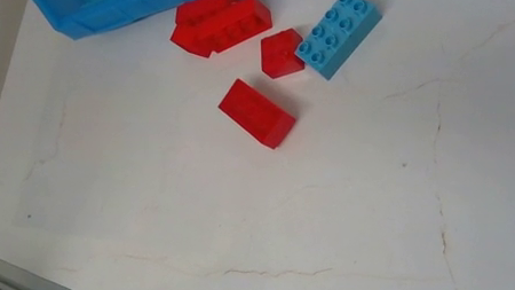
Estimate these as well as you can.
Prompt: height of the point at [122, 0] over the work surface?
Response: 0.058 metres

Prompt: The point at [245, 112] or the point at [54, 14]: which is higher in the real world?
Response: The point at [54, 14]

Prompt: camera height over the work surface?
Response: 0.321 metres

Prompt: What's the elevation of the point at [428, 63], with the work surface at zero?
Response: 0.000 metres

